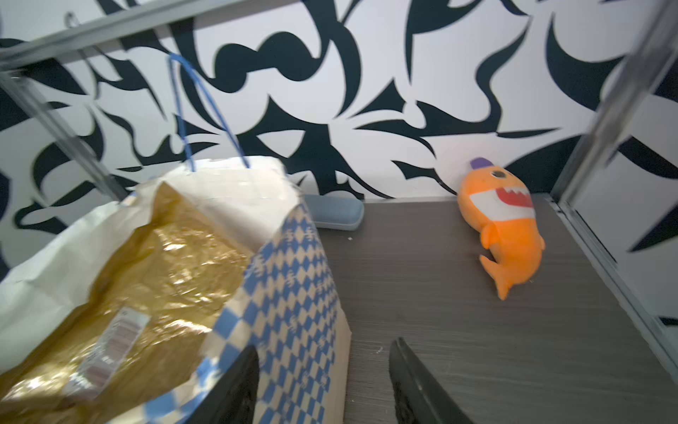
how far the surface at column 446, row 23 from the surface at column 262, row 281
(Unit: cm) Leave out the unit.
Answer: 45
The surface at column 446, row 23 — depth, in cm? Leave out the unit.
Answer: 37
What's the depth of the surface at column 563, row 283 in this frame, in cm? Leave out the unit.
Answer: 36
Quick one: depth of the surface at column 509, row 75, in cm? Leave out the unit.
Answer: 40
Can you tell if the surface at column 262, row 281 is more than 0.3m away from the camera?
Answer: no
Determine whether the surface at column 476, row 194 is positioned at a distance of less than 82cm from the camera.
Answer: yes
